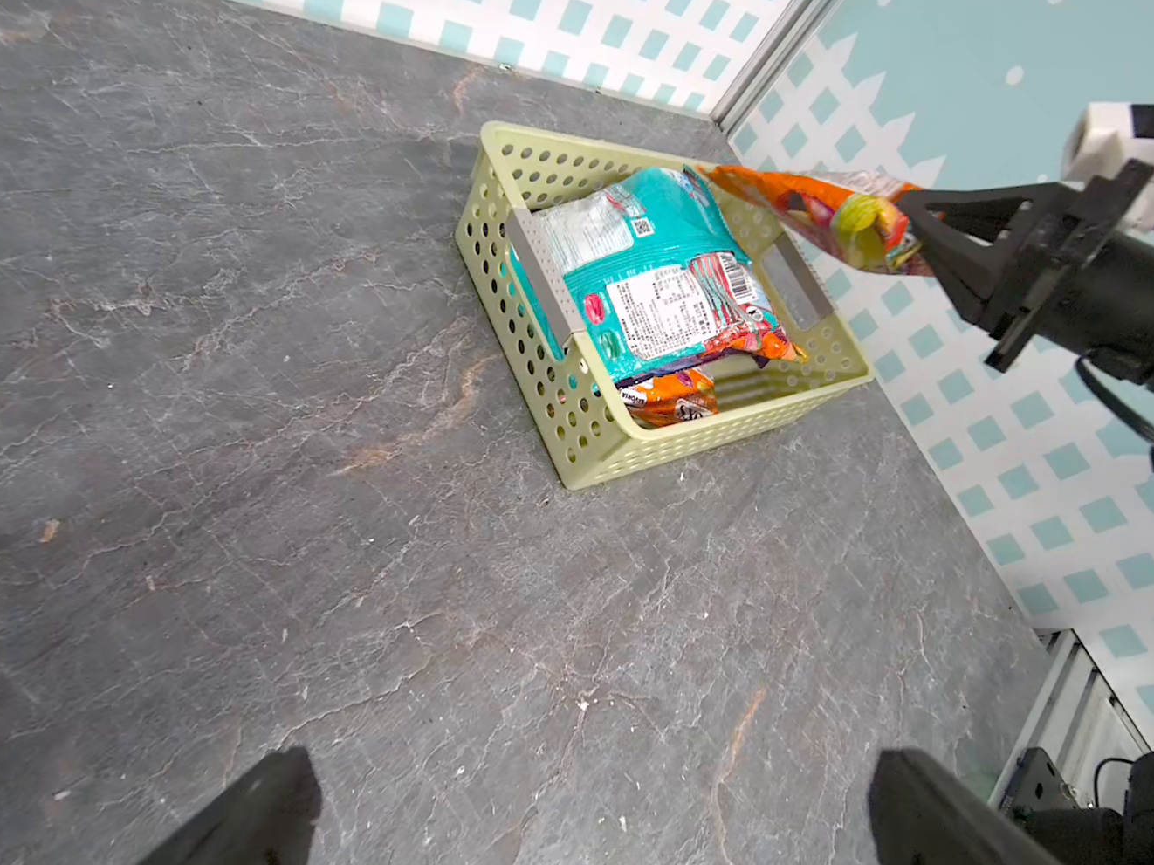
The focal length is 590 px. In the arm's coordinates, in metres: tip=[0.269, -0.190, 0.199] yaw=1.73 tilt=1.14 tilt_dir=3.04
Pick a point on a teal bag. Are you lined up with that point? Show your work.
Teal bag: at (651, 286)
Spot straight below the gripper: (345, 848)
Offset right in the picture ≈ 0.105 m
Offset up in the picture ≈ 0.278 m
Picture right, in the arm's axes = (cos(yaw), sin(yaw)) = (cos(1.73), sin(1.73)) = (-0.159, 0.987)
Picture up, in the arm's axes = (-sin(yaw), cos(yaw)) = (-0.987, -0.159)
Move = offset right · picture right + offset up · picture up = 0.105 · (-0.159, 0.987) + 0.278 · (-0.987, -0.159) = (-0.291, 0.059) m
Target = tip + move = (0.269, -0.190) + (-0.291, 0.059) = (-0.022, -0.131) m
Distance to move = √((-0.291)² + 0.059²) = 0.297 m
Lined up (within 0.02 m)? 0.297 ≥ 0.02, so no
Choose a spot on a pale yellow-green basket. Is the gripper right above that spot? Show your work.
Pale yellow-green basket: at (608, 444)
Spot straight below the gripper: (345, 848)
Offset right in the picture ≈ 0.088 m
Offset up in the picture ≈ 0.175 m
Picture right, in the arm's axes = (cos(yaw), sin(yaw)) = (cos(1.73), sin(1.73)) = (-0.159, 0.987)
Picture up, in the arm's axes = (-sin(yaw), cos(yaw)) = (-0.987, -0.159)
Move = offset right · picture right + offset up · picture up = 0.088 · (-0.159, 0.987) + 0.175 · (-0.987, -0.159) = (-0.187, 0.059) m
Target = tip + move = (0.269, -0.190) + (-0.187, 0.059) = (0.082, -0.131) m
Distance to move = √((-0.187)² + 0.059²) = 0.196 m
Lined up (within 0.02 m)? 0.196 ≥ 0.02, so no
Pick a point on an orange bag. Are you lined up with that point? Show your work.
Orange bag: at (671, 401)
Spot straight below the gripper: (345, 848)
Offset right in the picture ≈ 0.160 m
Offset up in the picture ≈ 0.255 m
Picture right, in the arm's axes = (cos(yaw), sin(yaw)) = (cos(1.73), sin(1.73)) = (-0.159, 0.987)
Picture up, in the arm's axes = (-sin(yaw), cos(yaw)) = (-0.987, -0.159)
Move = offset right · picture right + offset up · picture up = 0.160 · (-0.159, 0.987) + 0.255 · (-0.987, -0.159) = (-0.277, 0.117) m
Target = tip + move = (0.269, -0.190) + (-0.277, 0.117) = (-0.008, -0.073) m
Distance to move = √((-0.277)² + 0.117²) = 0.301 m
Lined up (within 0.02 m)? 0.301 ≥ 0.02, so no
